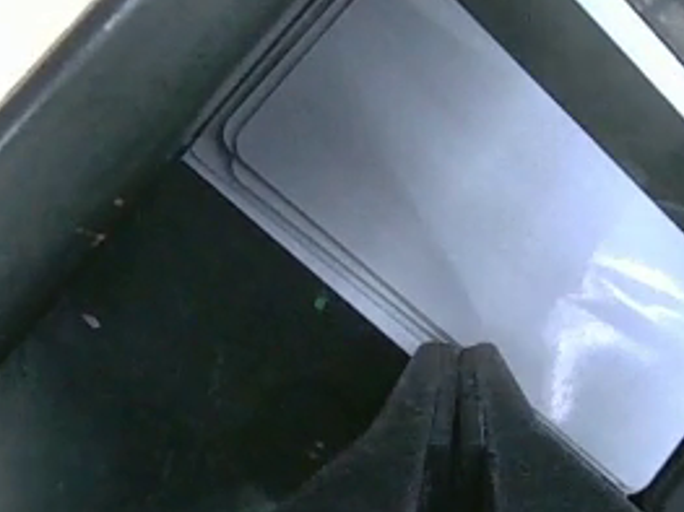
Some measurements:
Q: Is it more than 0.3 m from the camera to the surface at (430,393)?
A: No
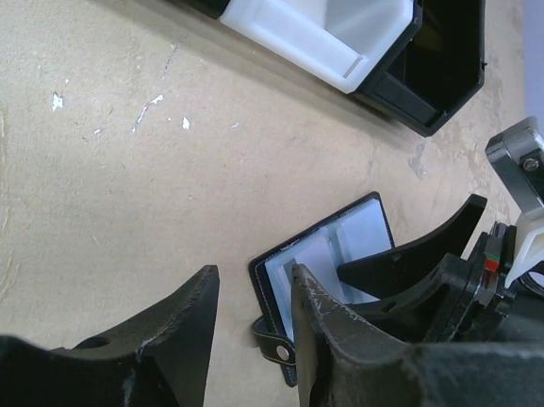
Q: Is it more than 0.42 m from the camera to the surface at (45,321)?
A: No
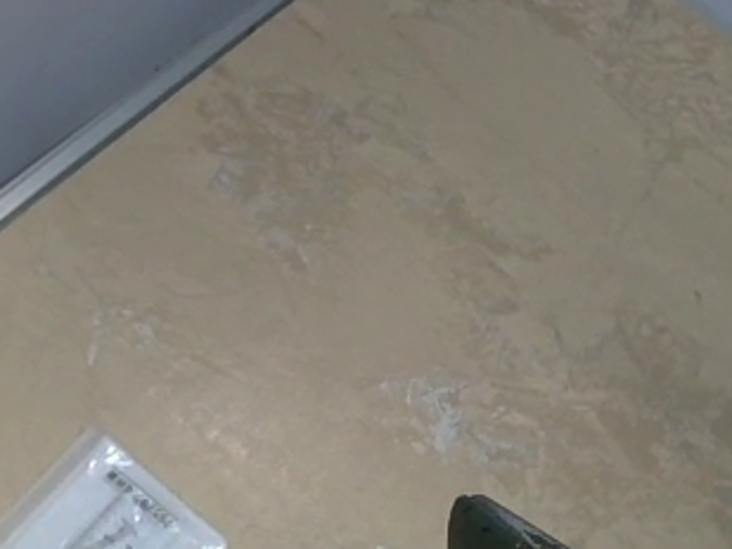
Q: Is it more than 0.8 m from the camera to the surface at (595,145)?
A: No
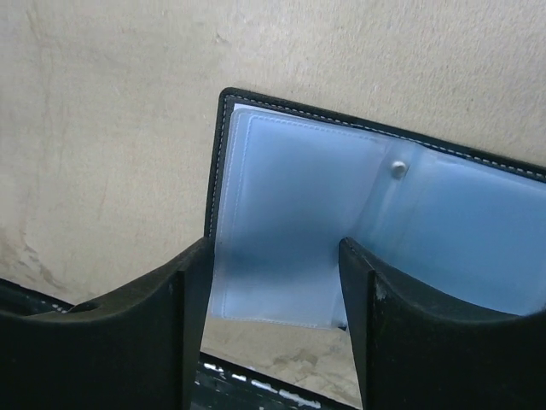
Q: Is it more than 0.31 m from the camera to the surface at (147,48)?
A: No
